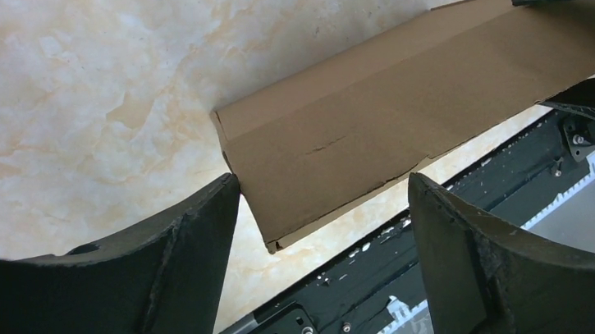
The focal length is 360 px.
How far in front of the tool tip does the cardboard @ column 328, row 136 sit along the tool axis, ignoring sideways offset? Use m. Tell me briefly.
The cardboard: 0.025 meters.
